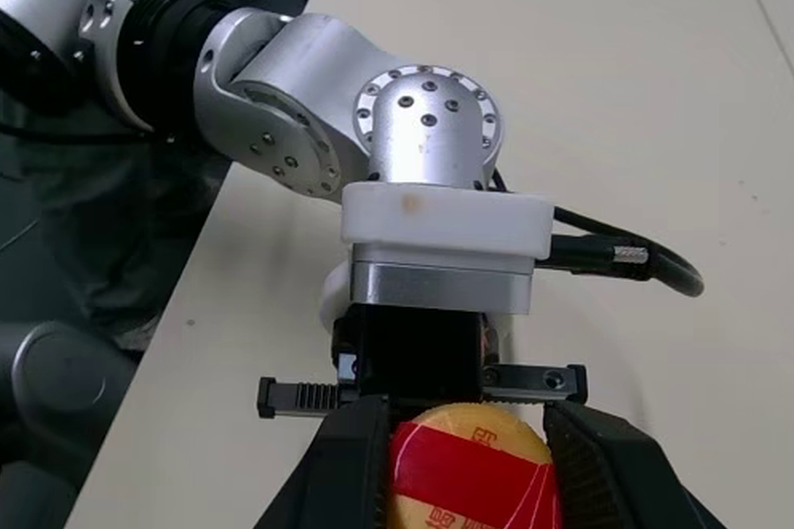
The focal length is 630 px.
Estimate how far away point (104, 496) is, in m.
0.25
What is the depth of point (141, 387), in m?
0.29
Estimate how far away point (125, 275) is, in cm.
102.0
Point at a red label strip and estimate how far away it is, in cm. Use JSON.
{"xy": [446, 470], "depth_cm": 8.9}
